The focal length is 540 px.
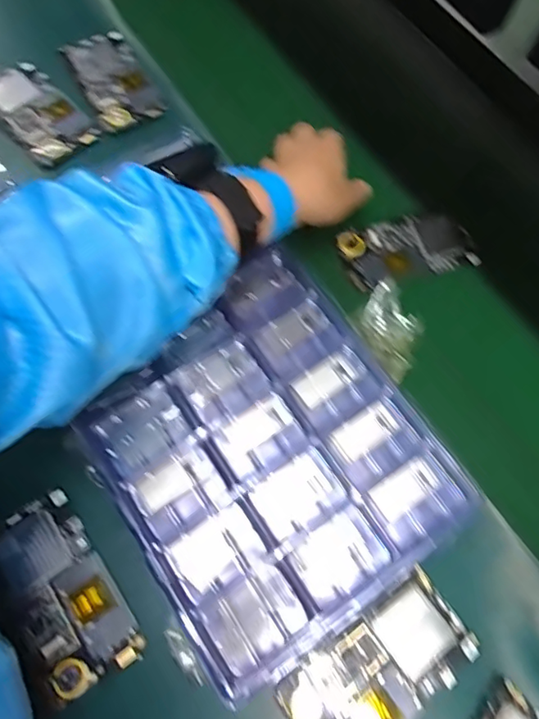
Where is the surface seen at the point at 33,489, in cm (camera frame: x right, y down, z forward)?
(-16.7, 9.1, 39.1)

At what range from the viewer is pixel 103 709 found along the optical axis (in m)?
0.352

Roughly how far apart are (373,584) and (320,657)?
0.197 feet

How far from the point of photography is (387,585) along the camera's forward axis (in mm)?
349

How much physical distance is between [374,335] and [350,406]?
0.067 m

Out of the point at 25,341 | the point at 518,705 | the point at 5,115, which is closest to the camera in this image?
the point at 25,341

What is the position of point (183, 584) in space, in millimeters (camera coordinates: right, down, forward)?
(-55, 143, 351)

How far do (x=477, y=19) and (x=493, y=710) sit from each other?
0.608 m

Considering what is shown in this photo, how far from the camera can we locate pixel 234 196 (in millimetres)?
366

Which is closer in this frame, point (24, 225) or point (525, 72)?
point (24, 225)

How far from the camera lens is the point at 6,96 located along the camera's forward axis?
0.534 metres

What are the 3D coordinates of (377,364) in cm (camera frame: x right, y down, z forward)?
(8.0, 0.4, 40.2)

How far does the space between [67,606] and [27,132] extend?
418 millimetres

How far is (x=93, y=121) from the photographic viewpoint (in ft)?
1.707

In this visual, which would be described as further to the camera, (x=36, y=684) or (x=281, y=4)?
(x=281, y=4)

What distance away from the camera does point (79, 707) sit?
348 mm

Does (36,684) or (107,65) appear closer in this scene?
(36,684)

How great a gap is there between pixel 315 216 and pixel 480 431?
26.3 centimetres

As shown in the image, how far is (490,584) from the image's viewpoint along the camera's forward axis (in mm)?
368

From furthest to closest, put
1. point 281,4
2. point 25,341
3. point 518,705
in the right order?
point 281,4, point 518,705, point 25,341

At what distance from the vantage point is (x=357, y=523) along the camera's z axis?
365 millimetres

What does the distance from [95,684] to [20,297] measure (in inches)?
9.80

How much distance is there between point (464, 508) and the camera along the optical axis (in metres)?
0.362
